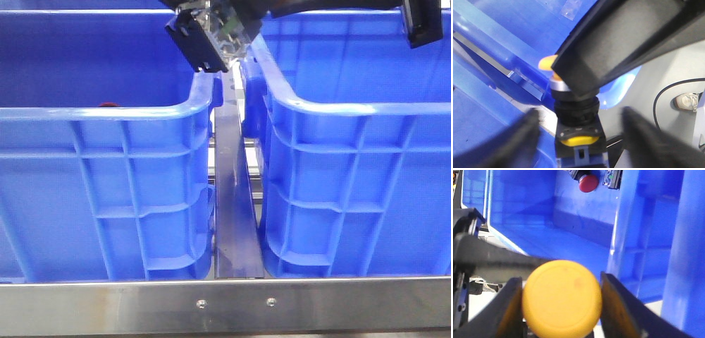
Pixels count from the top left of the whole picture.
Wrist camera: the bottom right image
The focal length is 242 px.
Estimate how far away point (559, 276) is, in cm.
10.4
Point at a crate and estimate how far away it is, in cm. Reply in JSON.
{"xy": [523, 178], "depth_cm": 53.0}
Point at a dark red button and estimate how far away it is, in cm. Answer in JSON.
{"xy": [587, 184], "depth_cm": 42.9}
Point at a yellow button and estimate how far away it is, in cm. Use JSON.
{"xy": [562, 302], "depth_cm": 9.8}
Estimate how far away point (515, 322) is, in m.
0.10
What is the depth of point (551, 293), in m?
0.10
